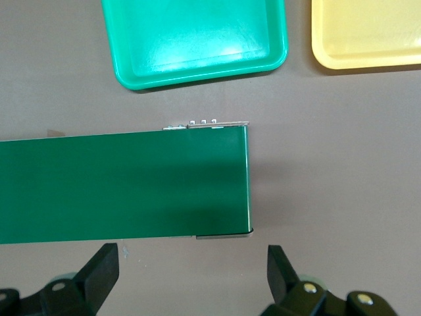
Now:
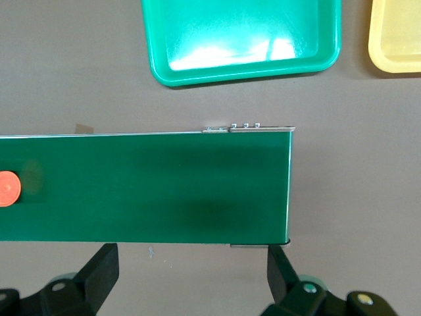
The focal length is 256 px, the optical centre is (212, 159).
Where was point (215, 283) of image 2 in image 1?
[189, 280]
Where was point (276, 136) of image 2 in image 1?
[232, 130]
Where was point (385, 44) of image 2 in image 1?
[329, 44]
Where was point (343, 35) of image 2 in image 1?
[291, 37]
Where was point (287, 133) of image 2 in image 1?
[242, 127]
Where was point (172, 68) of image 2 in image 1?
[136, 74]
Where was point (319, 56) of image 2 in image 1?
[270, 57]
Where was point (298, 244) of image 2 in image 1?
[267, 236]
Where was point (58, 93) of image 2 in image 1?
[29, 101]
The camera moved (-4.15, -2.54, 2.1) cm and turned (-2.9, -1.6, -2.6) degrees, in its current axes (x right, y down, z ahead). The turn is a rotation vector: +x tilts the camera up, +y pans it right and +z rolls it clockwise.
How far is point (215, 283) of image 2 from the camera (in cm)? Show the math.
In image 1: (189, 280)
Lens distortion: small
Without the rotation = (189, 280) rotated by (2.9, 1.6, 2.6) degrees = (192, 263)
Shift in x = 192 − 215 = -23 px
Pixels from centre = 192 − 212 = -20 px
Depth = (focal length × move right − pixels from centre × move ahead) ÷ shift = (256 × (-4.15) − (-20) × 2.1) ÷ (-23) = (-1062.4 − (-42)) ÷ (-23) = -1020.4 ÷ (-23) = 44.4 cm
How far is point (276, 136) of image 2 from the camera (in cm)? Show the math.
In image 1: (232, 130)
Lens distortion: small
Without the rotation = (232, 130) rotated by (2.9, 1.6, 2.6) degrees = (241, 118)
Shift in x = 241 − 276 = -35 px
Pixels from centre = 241 − 212 = 29 px
Depth = (focal length × move right − pixels from centre × move ahead) ÷ shift = (256 × (-4.15) − 29 × 2.1) ÷ (-35) = (-1062.4 − 60.9) ÷ (-35) = -1123.3 ÷ (-35) = 32.1 cm
